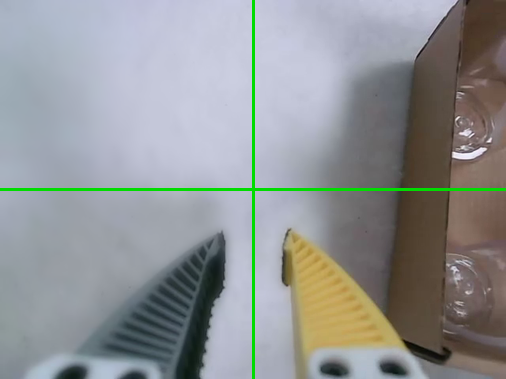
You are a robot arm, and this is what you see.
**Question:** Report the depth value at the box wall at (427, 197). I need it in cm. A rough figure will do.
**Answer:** Approximately 15 centimetres

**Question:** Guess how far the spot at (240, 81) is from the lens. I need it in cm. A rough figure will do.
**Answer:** Approximately 19 centimetres

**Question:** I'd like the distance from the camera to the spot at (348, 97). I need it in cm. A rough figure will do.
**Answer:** Approximately 19 centimetres

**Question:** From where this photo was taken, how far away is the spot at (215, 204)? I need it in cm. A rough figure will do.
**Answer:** Approximately 17 centimetres

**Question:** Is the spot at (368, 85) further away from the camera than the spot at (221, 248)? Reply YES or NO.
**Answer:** YES

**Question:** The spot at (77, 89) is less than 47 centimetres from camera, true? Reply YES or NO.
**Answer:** YES

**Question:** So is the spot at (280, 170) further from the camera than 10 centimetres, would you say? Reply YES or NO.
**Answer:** YES

